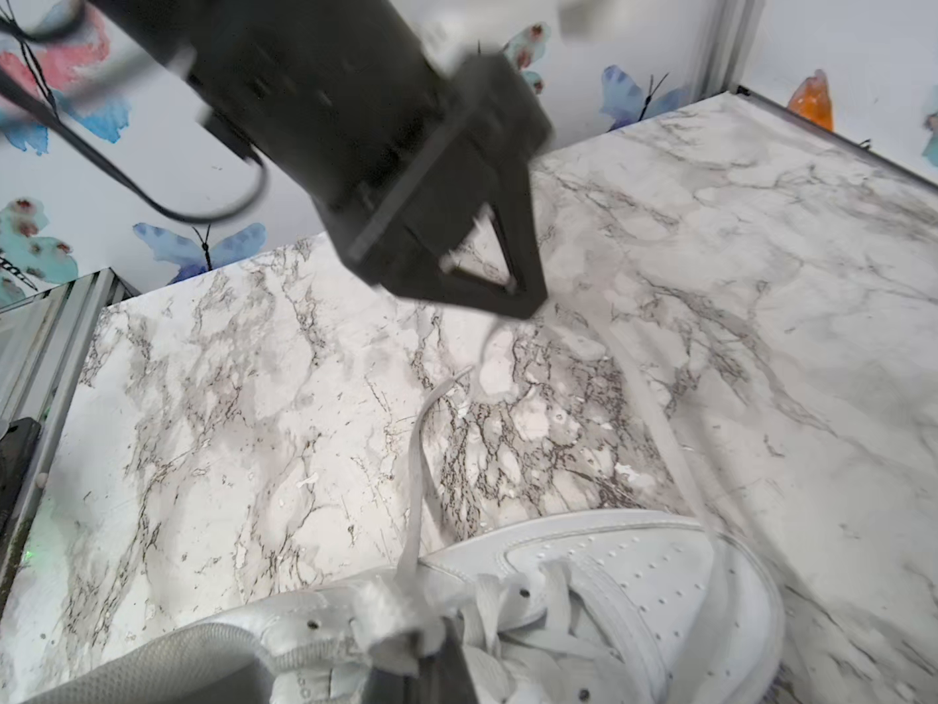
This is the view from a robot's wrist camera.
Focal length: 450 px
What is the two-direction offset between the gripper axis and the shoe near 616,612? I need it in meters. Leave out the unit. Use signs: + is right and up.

[0.074, -0.047]

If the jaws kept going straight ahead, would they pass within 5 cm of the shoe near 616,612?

no

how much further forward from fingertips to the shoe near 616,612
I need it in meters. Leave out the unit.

0.048

